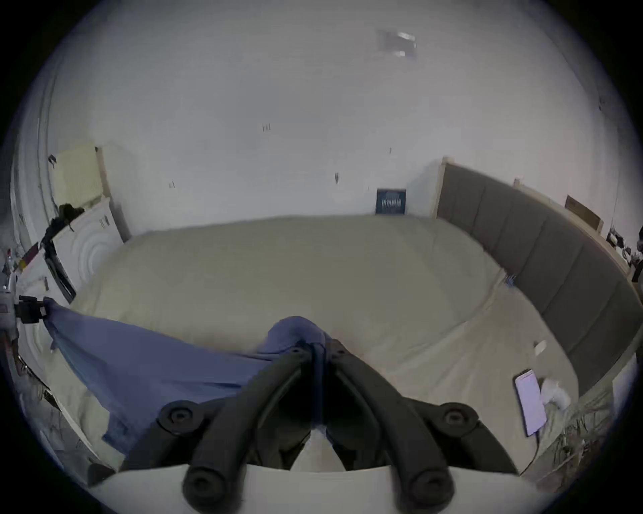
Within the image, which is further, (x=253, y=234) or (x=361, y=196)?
(x=361, y=196)

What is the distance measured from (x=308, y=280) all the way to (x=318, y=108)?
2.630 ft

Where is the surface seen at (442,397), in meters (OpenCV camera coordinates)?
(0.227, 0.262, 0.245)

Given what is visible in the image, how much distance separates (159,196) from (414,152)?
1549mm

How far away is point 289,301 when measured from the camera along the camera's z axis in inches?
18.79

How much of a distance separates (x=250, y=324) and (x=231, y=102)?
3.286 ft

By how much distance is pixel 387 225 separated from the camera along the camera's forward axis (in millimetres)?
842

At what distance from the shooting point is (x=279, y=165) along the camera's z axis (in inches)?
34.75

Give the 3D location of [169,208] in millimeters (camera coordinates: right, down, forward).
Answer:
(-974, -310, 945)

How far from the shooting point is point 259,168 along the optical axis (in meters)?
0.880

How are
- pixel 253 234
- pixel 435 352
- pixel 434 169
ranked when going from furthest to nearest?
pixel 434 169 → pixel 253 234 → pixel 435 352

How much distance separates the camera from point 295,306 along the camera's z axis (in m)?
0.464

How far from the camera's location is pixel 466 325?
14.15 inches

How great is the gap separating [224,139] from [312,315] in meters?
0.945

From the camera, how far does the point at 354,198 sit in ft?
3.269

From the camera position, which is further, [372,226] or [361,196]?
[361,196]

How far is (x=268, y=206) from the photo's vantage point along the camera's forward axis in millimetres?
995

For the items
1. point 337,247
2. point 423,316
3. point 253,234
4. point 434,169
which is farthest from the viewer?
point 434,169

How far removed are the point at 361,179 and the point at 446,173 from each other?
473mm

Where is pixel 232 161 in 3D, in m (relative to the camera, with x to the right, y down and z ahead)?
(-0.465, -0.501, 0.845)

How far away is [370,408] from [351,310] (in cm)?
40.8

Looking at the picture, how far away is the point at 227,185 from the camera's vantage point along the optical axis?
2.999 feet

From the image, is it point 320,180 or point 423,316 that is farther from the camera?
point 320,180
